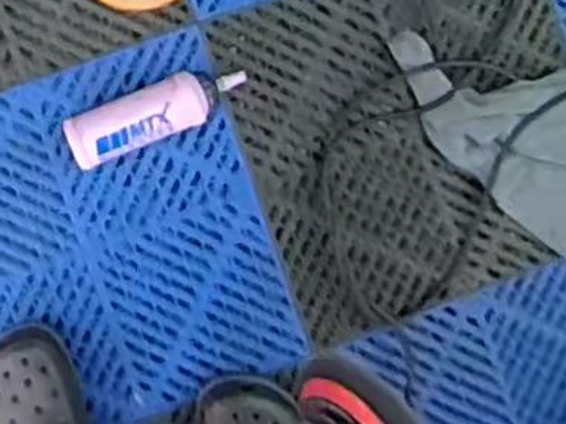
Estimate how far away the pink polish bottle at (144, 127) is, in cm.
106.8
